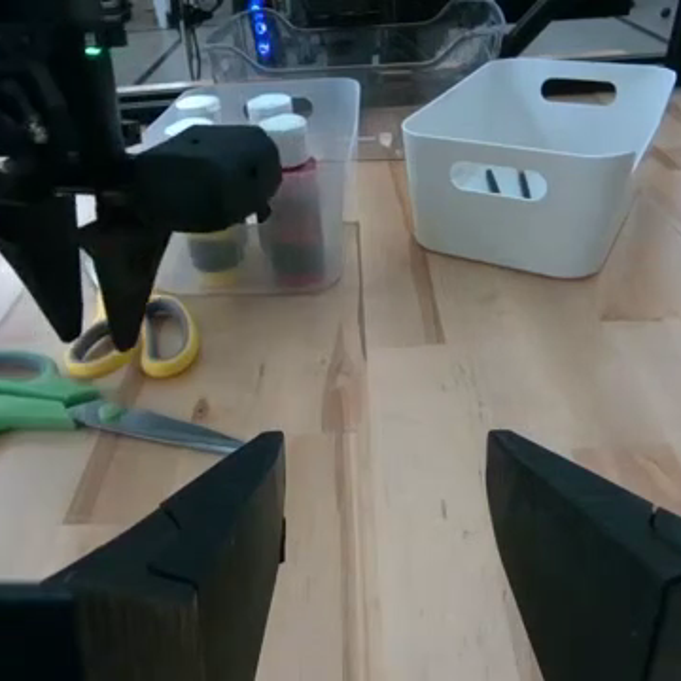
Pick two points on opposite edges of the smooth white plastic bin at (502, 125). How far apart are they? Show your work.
Real size ≈ 12.7 cm
Edges: (406, 157), (633, 174)
Size in the image = √((633 − 406)² + (174 − 157)²) = 228 px
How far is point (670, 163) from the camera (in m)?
0.496
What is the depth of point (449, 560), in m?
0.231
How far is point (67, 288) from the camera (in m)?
0.305
